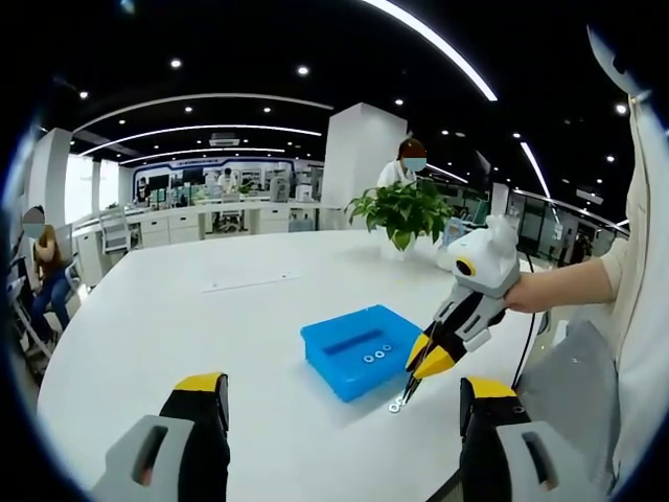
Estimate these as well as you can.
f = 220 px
**Question:** Is the tweezers located at (407, 388) more distant from the camera than 7 inches? True or false?
**Answer:** true

**Question:** Does the camera see point (287, 188) from a shorter distance than point (276, 155)? True or false?
**Answer:** true

**Question:** Say the depth of point (299, 340). I need it in inches.
**Answer:** Its depth is about 14.3 inches.

**Question:** Which one is more in the foreground, point (306, 358) or point (323, 440)?
**Answer:** Point (323, 440), it seems.

**Question:** how far away is point (195, 280) from the camera in this shot
I need it in inches.
**Answer:** About 20.1 inches.

**Question:** How far away from the viewer does point (255, 207) sit? I need it in inches.
**Answer:** Point (255, 207) sits about 97.0 inches away.

